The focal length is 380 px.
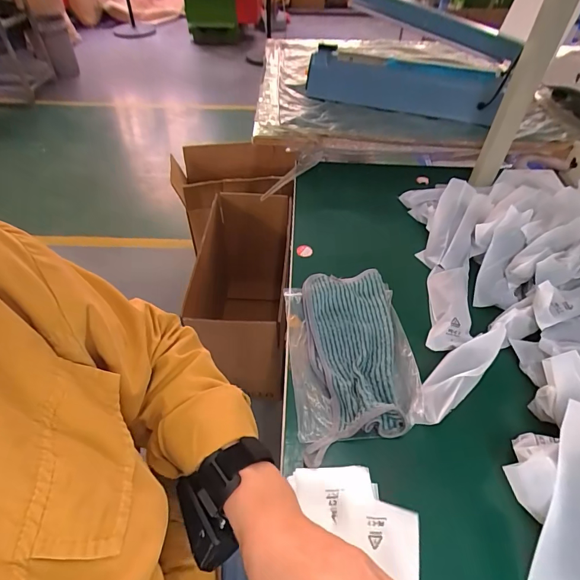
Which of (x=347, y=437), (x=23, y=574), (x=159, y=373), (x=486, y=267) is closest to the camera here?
(x=23, y=574)

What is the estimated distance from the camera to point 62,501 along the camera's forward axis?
179mm

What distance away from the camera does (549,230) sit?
508mm

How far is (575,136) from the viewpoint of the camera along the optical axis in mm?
686

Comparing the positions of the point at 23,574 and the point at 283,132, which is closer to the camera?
the point at 23,574

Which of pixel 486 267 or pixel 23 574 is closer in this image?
pixel 23 574

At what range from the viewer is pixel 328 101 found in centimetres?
75.2

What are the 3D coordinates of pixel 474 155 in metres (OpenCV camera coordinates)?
(0.336, -0.246, 0.688)

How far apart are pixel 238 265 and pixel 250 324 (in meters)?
0.603

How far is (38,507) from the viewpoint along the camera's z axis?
0.172m

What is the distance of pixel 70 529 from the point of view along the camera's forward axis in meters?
0.178

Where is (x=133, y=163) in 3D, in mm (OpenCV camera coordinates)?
(-920, -745, 2221)

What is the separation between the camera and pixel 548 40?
0.493 m

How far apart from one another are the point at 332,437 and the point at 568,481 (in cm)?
20.7

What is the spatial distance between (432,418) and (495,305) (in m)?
0.200

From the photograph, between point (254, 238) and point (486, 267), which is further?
point (254, 238)

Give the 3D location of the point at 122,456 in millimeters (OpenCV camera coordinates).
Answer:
(-101, 101, 228)

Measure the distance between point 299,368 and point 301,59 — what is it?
827 mm

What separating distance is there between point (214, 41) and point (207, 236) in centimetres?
157.4

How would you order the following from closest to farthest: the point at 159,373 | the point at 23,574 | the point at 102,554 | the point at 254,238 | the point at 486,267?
the point at 23,574 → the point at 102,554 → the point at 159,373 → the point at 486,267 → the point at 254,238

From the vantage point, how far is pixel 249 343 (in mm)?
979

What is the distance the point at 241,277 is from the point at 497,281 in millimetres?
1097

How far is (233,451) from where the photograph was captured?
0.971 ft
